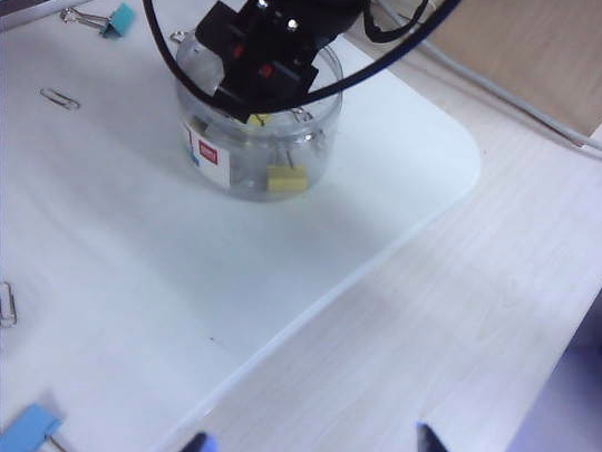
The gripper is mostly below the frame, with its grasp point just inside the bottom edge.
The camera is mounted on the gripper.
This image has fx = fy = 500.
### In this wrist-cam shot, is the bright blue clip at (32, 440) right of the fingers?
no

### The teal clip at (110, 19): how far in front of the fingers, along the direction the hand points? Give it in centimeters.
33.5 cm

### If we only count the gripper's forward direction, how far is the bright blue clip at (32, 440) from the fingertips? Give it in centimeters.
9.0 cm

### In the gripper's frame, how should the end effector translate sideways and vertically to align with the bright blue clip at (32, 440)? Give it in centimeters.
14.2 cm to the left / 11.0 cm down

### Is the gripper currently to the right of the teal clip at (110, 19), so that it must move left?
yes

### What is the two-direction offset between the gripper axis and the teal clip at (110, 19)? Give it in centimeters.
17.9 cm to the left / 4.0 cm up

